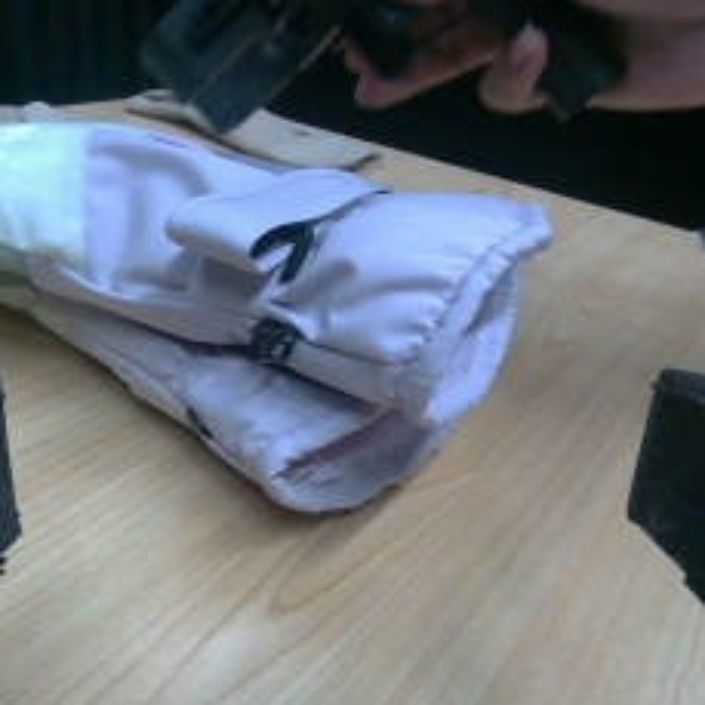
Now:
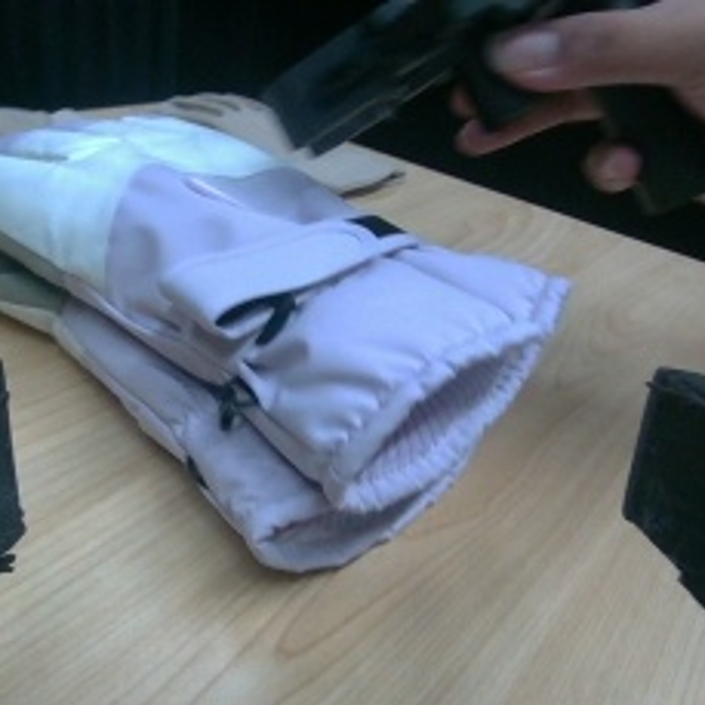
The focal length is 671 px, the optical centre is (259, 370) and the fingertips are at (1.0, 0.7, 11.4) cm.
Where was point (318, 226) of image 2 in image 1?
[300, 173]
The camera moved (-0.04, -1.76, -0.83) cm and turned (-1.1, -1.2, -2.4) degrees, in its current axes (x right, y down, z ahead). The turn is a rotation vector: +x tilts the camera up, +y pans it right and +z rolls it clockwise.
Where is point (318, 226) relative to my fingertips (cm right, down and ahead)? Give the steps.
In image 1: (300, 173)
Lens distortion: small
Corrected for the turn = (300, 173) rotated by (1.1, 1.2, 2.4) degrees = (323, 161)
Disparity in y = 161 - 226 = -65 px
Pixels from centre = 161 - 370 = -209 px
Depth = (focal length · move down - pixels from centre · move ahead) / disparity = (671 · (-1.76) - (-209) · (-0.83)) / (-65) = (-1180.96 - 173.47) / (-65) = -1354.43 / (-65) = 20.8 cm
Right of the camera = (x - centre x) · depth / focal length = (318 - 259) · 20.8 / 671 = 1.8 cm
Down from the camera = (y - centre y) · depth / focal length = (226 - 370) · 20.8 / 671 = -4.5 cm
Offset = (right, down, depth) - fingertips = (1.8, -4.5, 20.8) - (1.0, 0.7, 11.4) = (0.8, -5.2, 9.4) cm
Between the fingers? no
